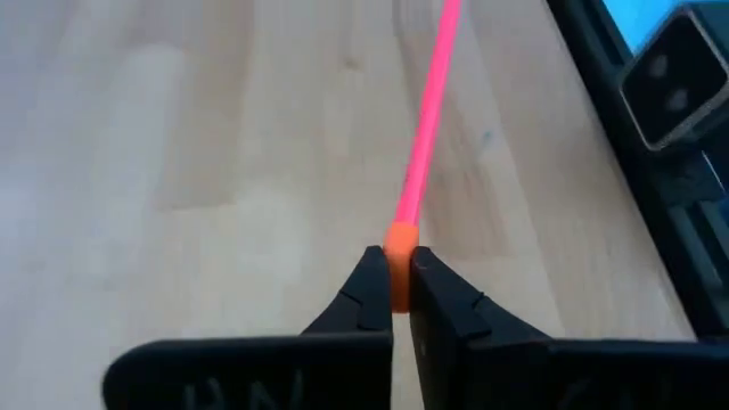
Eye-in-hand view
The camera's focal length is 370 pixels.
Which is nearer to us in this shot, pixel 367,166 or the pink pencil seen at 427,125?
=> the pink pencil seen at 427,125
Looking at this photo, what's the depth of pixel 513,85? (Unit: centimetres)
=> approximately 20.3 cm
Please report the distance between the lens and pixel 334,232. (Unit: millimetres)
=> approximately 173 mm
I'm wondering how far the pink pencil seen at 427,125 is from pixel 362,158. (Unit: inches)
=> approximately 2.5 in
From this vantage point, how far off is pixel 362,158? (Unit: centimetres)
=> approximately 19.0 cm
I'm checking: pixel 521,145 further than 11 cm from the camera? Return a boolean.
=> true
